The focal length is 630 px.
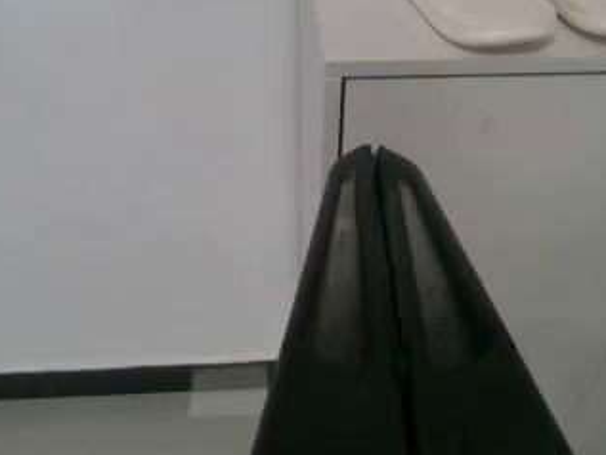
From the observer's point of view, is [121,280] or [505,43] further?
[121,280]

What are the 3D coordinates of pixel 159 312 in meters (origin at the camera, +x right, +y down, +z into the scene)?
(-0.179, 0.106, 0.793)

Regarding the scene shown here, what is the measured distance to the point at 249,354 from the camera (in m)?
0.87

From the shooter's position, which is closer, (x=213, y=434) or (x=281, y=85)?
(x=281, y=85)

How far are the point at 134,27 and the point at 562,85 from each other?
0.38 metres

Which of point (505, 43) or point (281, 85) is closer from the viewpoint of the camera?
point (505, 43)

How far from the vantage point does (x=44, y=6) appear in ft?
1.70

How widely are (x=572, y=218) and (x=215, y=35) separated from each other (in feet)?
1.11

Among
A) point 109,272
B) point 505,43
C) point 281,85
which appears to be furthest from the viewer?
point 109,272

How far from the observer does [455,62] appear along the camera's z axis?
289 mm

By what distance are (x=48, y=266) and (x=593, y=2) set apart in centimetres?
62.6

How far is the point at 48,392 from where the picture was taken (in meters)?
0.88

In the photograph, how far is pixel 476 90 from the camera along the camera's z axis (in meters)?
0.30

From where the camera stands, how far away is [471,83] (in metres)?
0.30

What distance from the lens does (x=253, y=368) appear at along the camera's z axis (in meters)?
0.89

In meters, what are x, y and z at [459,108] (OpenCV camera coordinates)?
(0.078, -0.060, 0.307)

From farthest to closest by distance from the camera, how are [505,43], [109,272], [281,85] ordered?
1. [109,272]
2. [281,85]
3. [505,43]

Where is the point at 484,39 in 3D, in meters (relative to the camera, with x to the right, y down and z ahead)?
(0.085, -0.088, 0.285)

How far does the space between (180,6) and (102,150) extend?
17.3cm

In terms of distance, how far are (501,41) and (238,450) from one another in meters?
0.71

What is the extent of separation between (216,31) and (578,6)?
1.069ft

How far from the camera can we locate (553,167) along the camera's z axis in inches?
13.42

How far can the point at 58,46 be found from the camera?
544mm
